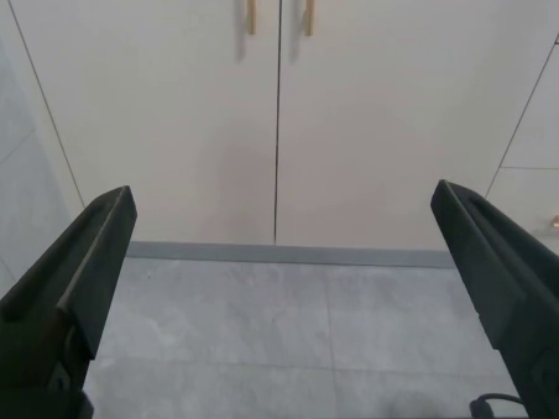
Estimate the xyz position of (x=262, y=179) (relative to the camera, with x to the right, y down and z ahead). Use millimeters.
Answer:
(-33, -56, 763)

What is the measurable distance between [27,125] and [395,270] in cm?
83.4

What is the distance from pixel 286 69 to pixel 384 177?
281mm

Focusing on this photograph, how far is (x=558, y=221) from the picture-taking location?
0.845m

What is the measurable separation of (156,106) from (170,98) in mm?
30

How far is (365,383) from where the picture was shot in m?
0.754

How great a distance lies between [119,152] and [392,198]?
1.736ft

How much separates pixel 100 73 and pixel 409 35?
0.475m

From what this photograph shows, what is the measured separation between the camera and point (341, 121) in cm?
68.2

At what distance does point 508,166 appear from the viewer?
749mm

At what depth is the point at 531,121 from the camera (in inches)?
27.08

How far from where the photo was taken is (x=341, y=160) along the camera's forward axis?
28.89 inches

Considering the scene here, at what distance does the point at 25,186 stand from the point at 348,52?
574 mm

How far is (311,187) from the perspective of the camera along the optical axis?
30.61 inches

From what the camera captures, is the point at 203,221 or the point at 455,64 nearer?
the point at 455,64

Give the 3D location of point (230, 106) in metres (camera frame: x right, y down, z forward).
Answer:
(-0.082, -0.170, 0.662)

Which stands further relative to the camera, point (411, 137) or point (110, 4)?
point (411, 137)

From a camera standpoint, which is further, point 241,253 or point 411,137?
point 241,253

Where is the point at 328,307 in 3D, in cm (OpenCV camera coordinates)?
(10.8, 21.8, 88.9)

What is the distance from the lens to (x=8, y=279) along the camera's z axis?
24.07 inches

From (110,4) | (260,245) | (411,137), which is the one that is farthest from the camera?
(260,245)

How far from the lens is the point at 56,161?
2.379ft

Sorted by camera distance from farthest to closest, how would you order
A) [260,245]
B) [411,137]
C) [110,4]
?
[260,245] > [411,137] > [110,4]
